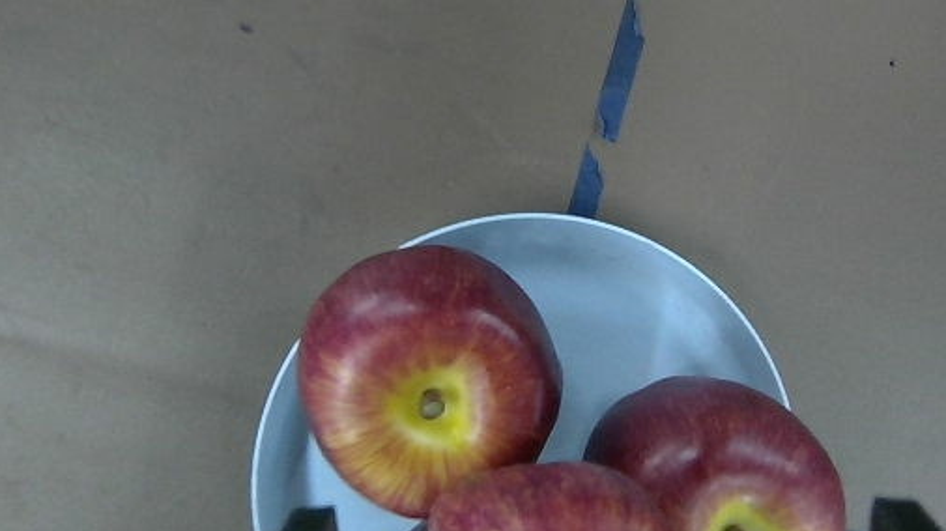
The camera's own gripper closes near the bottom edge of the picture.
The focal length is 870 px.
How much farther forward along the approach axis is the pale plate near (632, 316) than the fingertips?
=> roughly 14.3 cm
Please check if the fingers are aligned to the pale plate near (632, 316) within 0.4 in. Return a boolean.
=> false
